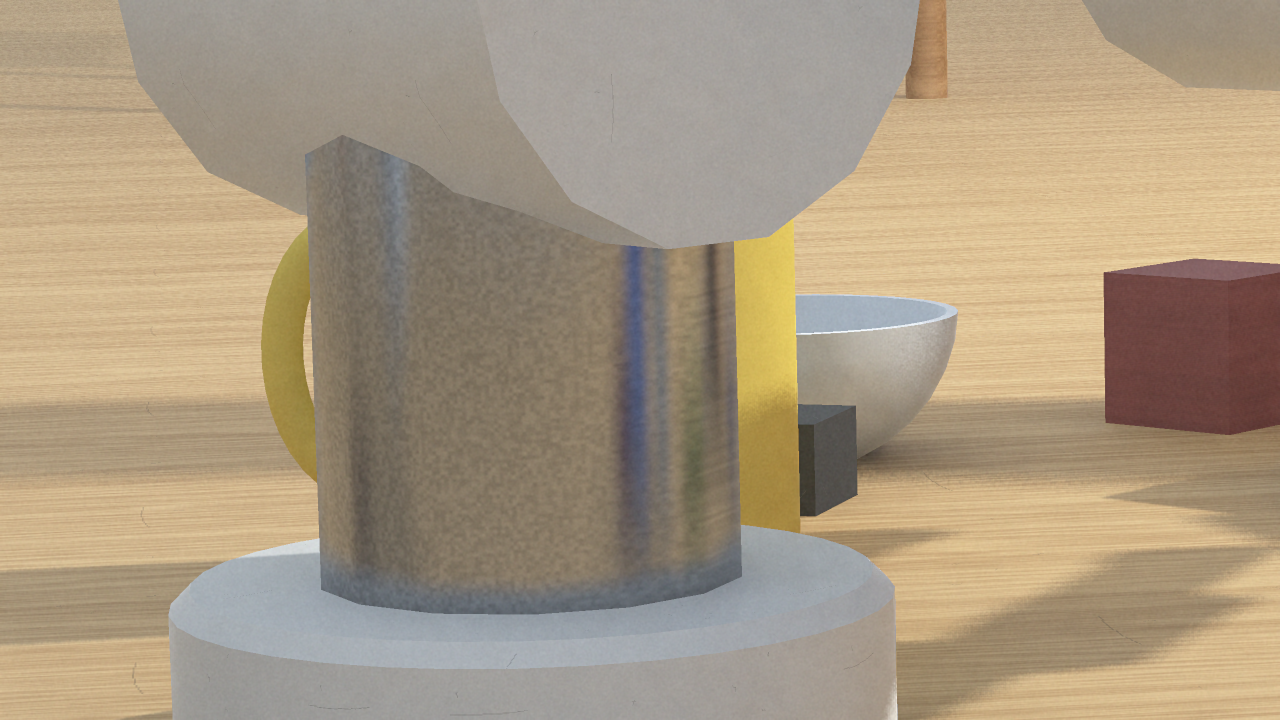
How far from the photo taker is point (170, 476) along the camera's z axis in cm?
112.9

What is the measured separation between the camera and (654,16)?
2.296 ft

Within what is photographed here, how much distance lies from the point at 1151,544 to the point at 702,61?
1.017 ft

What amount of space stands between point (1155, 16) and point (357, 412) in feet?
0.53

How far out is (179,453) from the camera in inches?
46.16

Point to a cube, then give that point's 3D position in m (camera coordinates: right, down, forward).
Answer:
(1193, 346), at (0.159, -0.004, 1.158)

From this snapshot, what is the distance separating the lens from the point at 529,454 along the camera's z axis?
721mm

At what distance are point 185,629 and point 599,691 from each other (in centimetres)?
8.7

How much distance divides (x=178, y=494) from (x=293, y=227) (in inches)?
30.93

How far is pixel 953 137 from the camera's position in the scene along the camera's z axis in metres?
2.33

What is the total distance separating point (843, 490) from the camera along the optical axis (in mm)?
1054

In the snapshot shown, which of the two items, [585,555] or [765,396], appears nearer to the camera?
[585,555]

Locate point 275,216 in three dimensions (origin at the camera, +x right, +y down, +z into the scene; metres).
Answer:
(-0.175, -0.069, 1.935)

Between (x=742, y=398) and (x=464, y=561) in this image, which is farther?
(x=742, y=398)

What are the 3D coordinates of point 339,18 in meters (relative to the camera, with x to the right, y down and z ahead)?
(-0.053, -0.060, 0.708)

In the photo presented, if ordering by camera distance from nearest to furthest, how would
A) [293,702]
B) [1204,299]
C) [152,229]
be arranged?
[293,702] < [1204,299] < [152,229]

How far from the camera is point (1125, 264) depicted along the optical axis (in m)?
1.62

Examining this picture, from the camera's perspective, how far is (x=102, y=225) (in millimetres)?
1912
